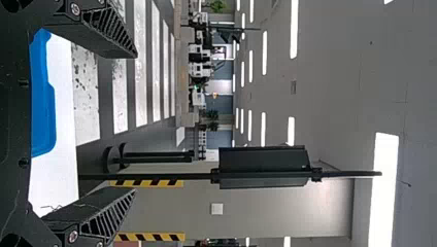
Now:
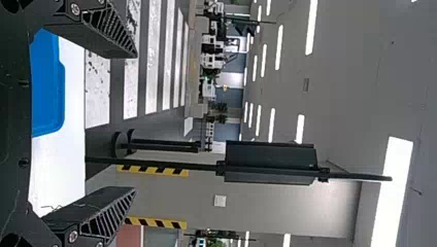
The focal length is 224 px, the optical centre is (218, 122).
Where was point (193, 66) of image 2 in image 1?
[181, 76]
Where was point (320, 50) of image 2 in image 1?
[304, 54]
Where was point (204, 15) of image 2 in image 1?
[189, 26]
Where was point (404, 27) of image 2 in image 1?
[380, 27]
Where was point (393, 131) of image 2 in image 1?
[378, 127]
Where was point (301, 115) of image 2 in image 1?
[291, 118]
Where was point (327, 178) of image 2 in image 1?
[320, 178]
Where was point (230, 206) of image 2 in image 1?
[227, 213]
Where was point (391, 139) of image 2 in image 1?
[377, 135]
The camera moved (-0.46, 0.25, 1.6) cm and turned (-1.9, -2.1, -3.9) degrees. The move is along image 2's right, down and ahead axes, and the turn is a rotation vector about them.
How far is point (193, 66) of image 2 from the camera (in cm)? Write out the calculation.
In image 1: (181, 76)
Lens distortion: small
Without the rotation = (181, 76) rotated by (1.9, 2.1, 3.9) degrees = (193, 66)
Disparity in x = 193 - 193 = 0 px, too small to triangulate
Depth by eye ≈ 719.8 cm
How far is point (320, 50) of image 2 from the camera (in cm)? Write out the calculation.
In image 1: (304, 54)
Lens distortion: small
Without the rotation = (304, 54) rotated by (1.9, 2.1, 3.9) degrees = (319, 51)
Disparity in x = 319 - 320 = -1 px, too small to triangulate
Depth by eye ≈ 385.1 cm
